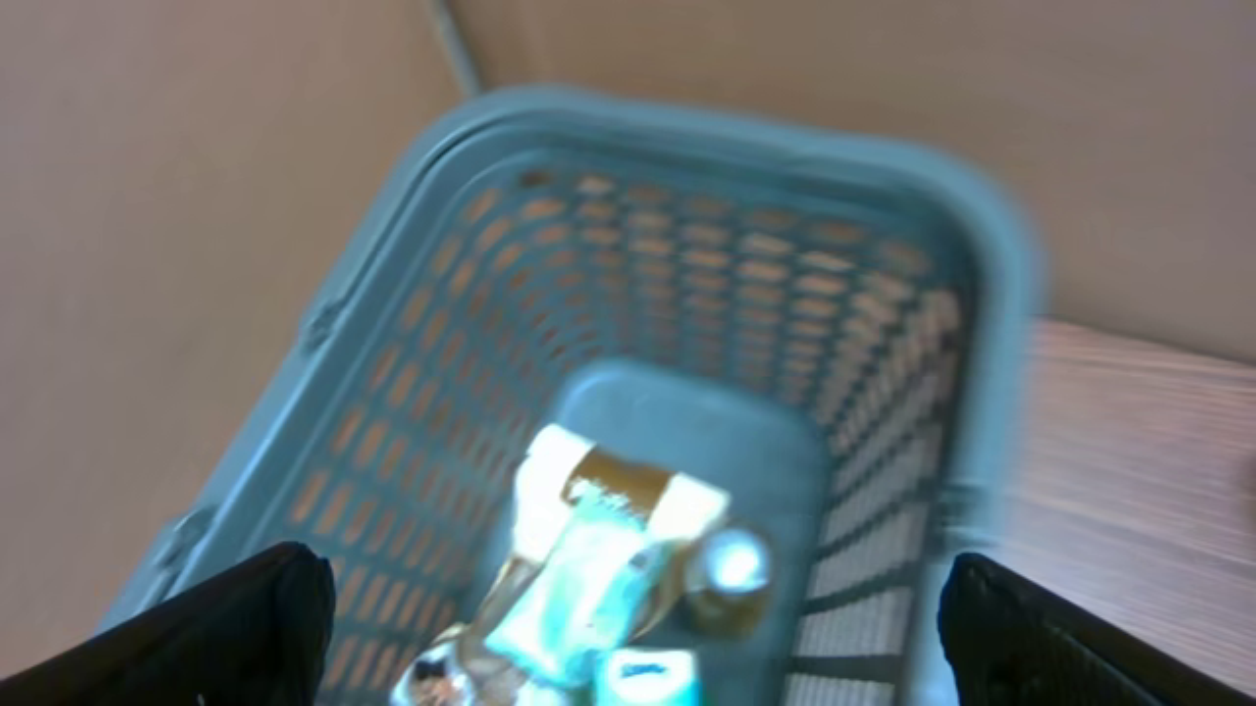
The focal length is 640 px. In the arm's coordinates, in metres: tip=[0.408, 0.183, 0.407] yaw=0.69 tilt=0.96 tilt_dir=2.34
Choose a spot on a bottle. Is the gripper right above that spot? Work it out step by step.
Bottle: pixel (731, 567)
Where the gripper would land: (684, 668)
Error right in the picture ~ 0.025 m
Error up in the picture ~ 0.041 m
Picture right, in the arm's axes = (cos(yaw), sin(yaw)) = (cos(0.69), sin(0.69)) = (0.771, 0.637)
Picture up, in the arm's axes = (-sin(yaw), cos(yaw)) = (-0.637, 0.771)
Move = error right * picture right + error up * picture up = 0.025 * (0.771, 0.637) + 0.041 * (-0.637, 0.771) = (-0.007, 0.048) m
Goal = tip + move = (0.408, 0.183) + (-0.007, 0.048) = (0.401, 0.231) m
Distance to move = sqrt((-0.007)**2 + 0.048**2) = 0.049 m
Lined up (within 0.02 m)? 0.049 >= 0.02, so no
